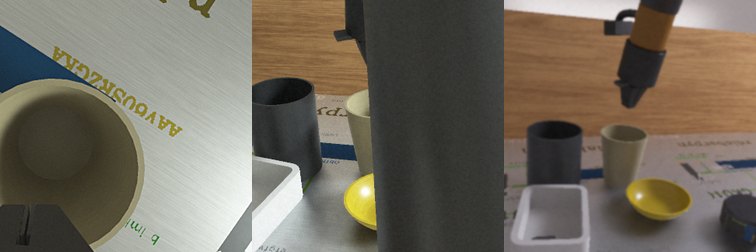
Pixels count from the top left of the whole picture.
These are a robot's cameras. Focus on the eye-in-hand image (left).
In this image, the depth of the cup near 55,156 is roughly 0.25 m.
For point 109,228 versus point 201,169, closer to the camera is point 109,228.
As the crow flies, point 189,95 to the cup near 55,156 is 0.11 m.
